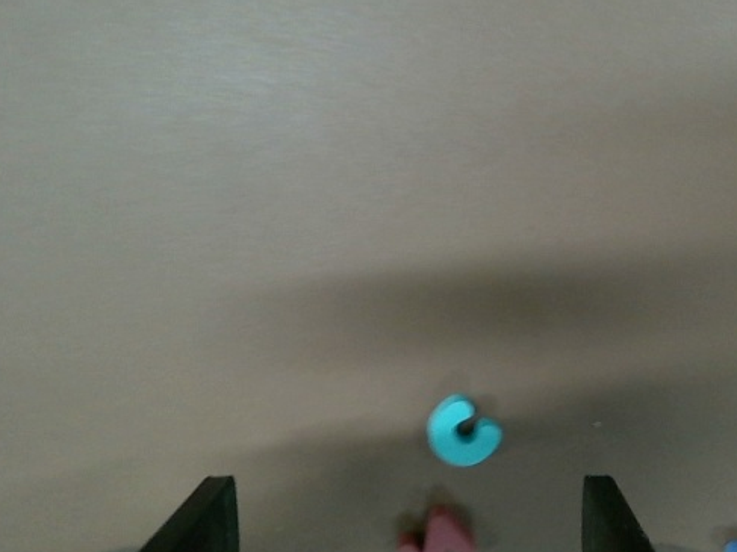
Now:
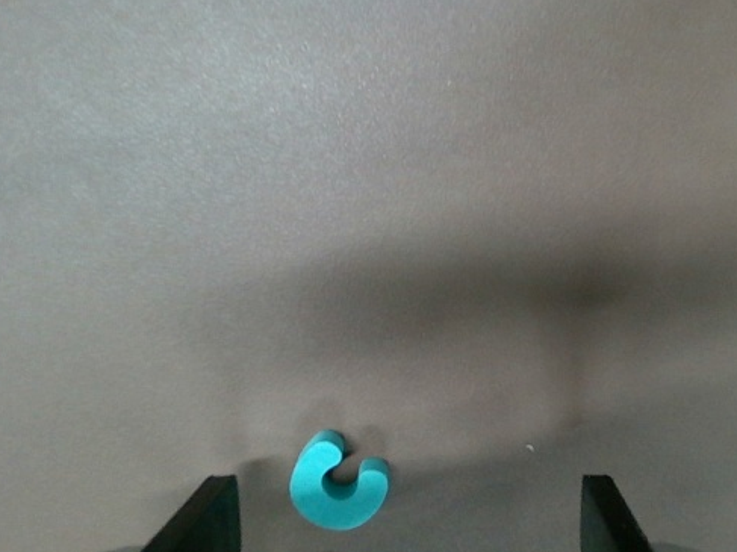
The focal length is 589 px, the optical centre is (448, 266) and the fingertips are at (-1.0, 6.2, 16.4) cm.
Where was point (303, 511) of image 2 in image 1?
[435, 450]
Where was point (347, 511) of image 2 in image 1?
[467, 453]
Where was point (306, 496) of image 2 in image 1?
[439, 439]
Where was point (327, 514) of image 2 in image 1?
[452, 453]
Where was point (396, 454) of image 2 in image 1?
[509, 415]
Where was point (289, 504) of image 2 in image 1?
[422, 444]
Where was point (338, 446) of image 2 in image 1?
[470, 405]
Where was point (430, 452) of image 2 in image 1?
[537, 415]
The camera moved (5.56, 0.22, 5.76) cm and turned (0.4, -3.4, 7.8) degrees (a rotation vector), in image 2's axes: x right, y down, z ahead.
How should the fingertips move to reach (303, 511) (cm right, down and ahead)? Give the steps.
Match in image 1: (435, 450)
Lens distortion: small
With the camera's turn undone = (435, 450) rotated by (-0.4, 3.4, -7.8) degrees = (495, 453)
Disparity in x = 495 - 303 = 192 px
Pixels from centre = 495 - 448 = 47 px
Depth = (focal length × move right - pixels from centre × move ahead) / disparity = (589 × 5.56 - 47 × 5.76) / 192 = (3274.84 - 270.72) / 192 = 3004.12 / 192 = 15.6 cm
Right of the camera = (x - centre x) × depth / focal length = (303 - 448) × 15.6 / 589 = -3.8 cm
Down from the camera = (y - centre y) × depth / focal length = (511 - 266) × 15.6 / 589 = 6.5 cm
From the fingertips = (right, down, depth) - fingertips = (-3.8, 6.5, 15.6) - (-1.0, 6.2, 16.4) = (-2.8, 0.3, -0.8) cm
Between the fingers? maybe
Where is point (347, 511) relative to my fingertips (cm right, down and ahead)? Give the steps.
Match in image 1: (467, 453)
Lens distortion: small
With the camera's turn undone = (467, 453) rotated by (-0.4, 3.4, -7.8) degrees = (528, 452)
Disparity in x = 528 - 347 = 181 px
Pixels from centre = 528 - 448 = 80 px
Depth = (focal length × move right - pixels from centre × move ahead) / disparity = (589 × 5.56 - 80 × 5.76) / 181 = (3274.84 - 460.8) / 181 = 2814.04 / 181 = 15.5 cm
Right of the camera = (x - centre x) × depth / focal length = (347 - 448) × 15.5 / 589 = -2.7 cm
Down from the camera = (y - centre y) × depth / focal length = (511 - 266) × 15.5 / 589 = 6.4 cm
From the fingertips = (right, down, depth) - fingertips = (-2.7, 6.4, 15.5) - (-1.0, 6.2, 16.4) = (-1.7, 0.2, -0.9) cm
Between the fingers? yes
